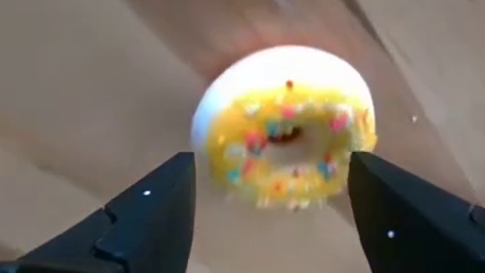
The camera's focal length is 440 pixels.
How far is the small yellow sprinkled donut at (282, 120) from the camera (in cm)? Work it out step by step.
Actual size ≈ 4.7 cm
Edges: (240, 194), (333, 55)
Size in the image = √((333 − 240)² + (194 − 55)²) = 167 px
Distance from the camera = focal length × actual size ÷ size in the image = 440 × 4.7 ÷ 167 = 12.4 cm
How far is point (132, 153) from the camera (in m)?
0.138
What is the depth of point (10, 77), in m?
0.116
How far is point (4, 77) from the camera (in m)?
0.116
